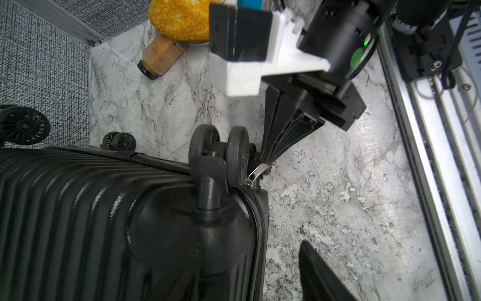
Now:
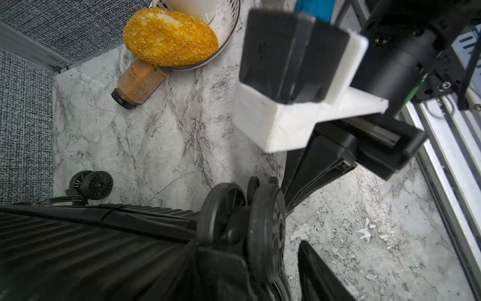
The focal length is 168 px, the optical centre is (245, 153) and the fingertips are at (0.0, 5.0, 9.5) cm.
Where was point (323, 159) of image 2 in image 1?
[287, 113]
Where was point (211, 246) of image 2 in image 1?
[200, 155]
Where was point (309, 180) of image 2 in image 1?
[279, 131]
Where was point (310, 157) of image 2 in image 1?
[279, 112]
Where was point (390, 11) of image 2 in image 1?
out of view
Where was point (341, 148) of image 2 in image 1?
[298, 101]
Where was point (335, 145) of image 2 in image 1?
[294, 100]
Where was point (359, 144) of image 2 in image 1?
[317, 100]
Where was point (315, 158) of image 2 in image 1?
[282, 112]
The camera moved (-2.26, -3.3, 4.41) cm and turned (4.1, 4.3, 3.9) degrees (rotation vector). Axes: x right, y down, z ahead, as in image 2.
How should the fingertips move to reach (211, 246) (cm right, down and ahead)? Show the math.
Same point in image 1: (200, 155)
Lens distortion: small, but non-square pixels can throw off triangulation
Estimated depth ≈ 8.3 cm
Right of the camera ≈ -1.7 cm
Down from the camera ≈ 4.3 cm
Offset = (right, down, depth) − fingertips = (-1.7, 4.3, 8.3) − (0.0, 5.0, 9.5) = (-1.7, -0.7, -1.2) cm
Between the fingers? maybe
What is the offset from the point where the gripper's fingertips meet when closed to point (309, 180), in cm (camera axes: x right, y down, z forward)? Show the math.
Same point in image 1: (279, 131)
Lens distortion: small, but non-square pixels can throw off triangulation
Estimated depth ≈ 12.8 cm
Right of the camera ≈ 4.8 cm
Down from the camera ≈ 1.9 cm
Offset = (right, down, depth) − fingertips = (4.8, 1.9, 12.8) − (0.0, 5.0, 9.5) = (4.8, -3.1, 3.3) cm
Between the fingers? no
